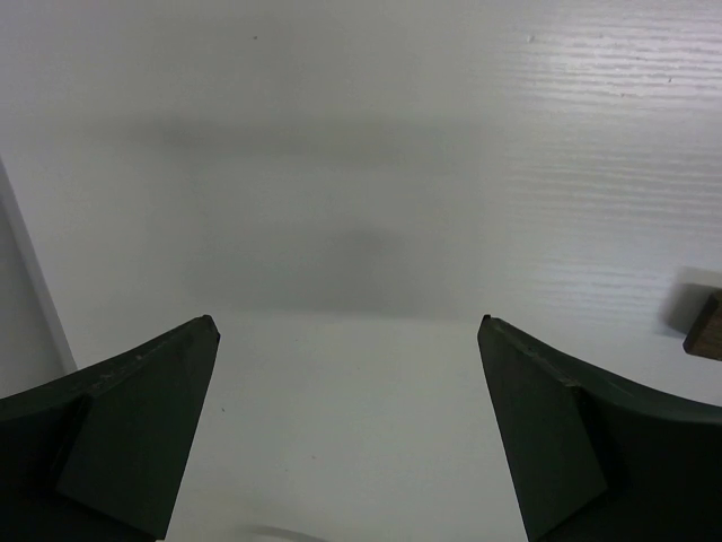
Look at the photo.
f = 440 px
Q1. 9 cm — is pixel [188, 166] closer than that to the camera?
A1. No.

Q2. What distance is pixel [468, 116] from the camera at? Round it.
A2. 19 cm.

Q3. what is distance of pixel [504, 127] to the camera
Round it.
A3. 19 cm.

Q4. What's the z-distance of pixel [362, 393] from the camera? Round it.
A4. 27 cm.

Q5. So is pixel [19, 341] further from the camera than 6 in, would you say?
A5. Yes.

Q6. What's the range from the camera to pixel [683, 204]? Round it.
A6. 19 cm.

